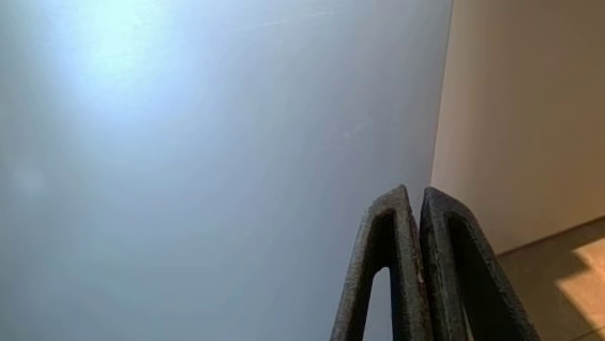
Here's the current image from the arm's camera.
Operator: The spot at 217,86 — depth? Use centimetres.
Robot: 66.6 centimetres.
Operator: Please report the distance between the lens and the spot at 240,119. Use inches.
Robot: 27.4 inches.
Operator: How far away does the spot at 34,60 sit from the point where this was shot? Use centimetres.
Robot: 58.9 centimetres.
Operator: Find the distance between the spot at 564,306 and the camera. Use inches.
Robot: 45.4 inches.
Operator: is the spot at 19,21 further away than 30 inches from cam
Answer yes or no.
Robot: No.
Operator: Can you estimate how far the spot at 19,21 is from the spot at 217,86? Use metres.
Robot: 0.175 metres.
